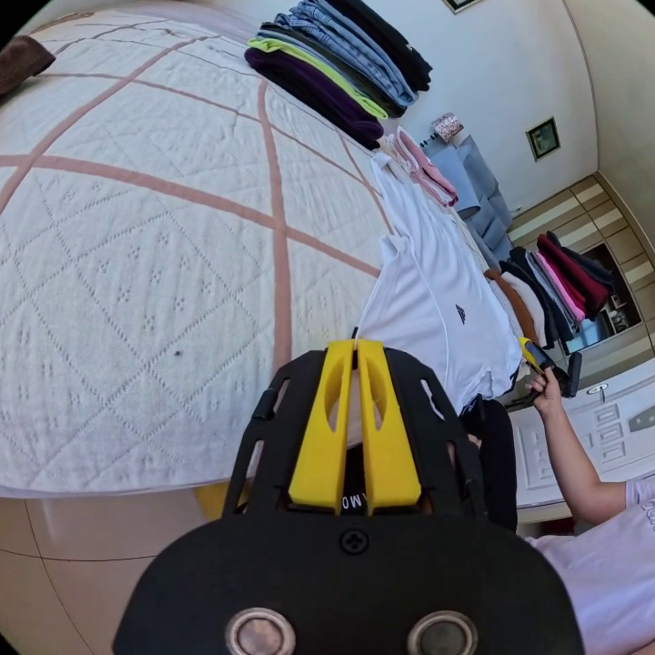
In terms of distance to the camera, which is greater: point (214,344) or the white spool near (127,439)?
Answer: I don't see any white spool in this image.
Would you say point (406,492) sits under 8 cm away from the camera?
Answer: Yes
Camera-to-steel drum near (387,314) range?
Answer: No steel drum in view, so I can't say.
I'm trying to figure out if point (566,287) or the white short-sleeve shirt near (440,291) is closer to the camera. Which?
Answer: Looks like the white short-sleeve shirt near (440,291).
